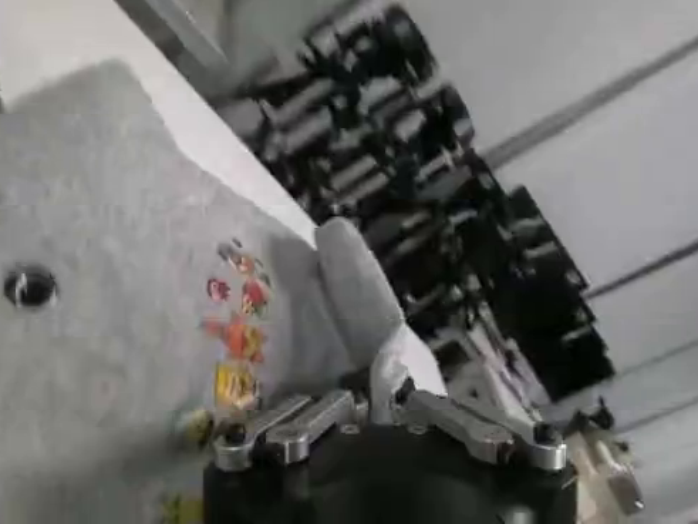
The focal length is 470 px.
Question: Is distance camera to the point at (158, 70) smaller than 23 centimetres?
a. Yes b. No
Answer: b

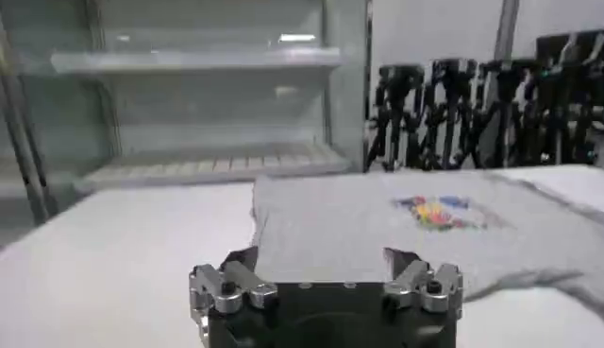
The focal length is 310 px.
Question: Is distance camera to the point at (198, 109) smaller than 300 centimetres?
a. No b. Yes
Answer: b

